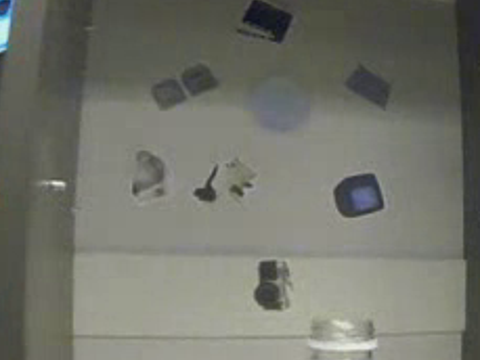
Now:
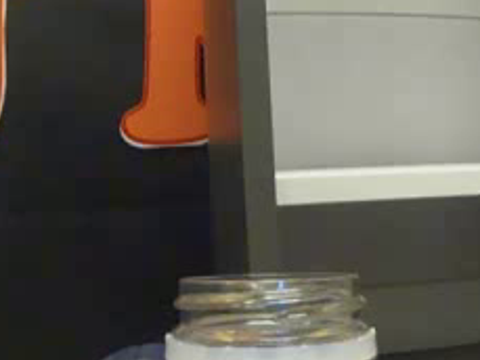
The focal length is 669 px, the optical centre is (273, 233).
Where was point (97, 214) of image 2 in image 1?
out of view
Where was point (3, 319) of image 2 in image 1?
out of view
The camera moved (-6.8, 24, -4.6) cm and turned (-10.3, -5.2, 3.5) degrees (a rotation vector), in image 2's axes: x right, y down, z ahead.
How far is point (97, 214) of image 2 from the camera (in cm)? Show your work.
Match in image 1: out of view, so can't triangulate
Depth by eye ≈ 78.2 cm
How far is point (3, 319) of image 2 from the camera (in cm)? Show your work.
Match in image 1: out of view, so can't triangulate
Depth by eye ≈ 78.0 cm
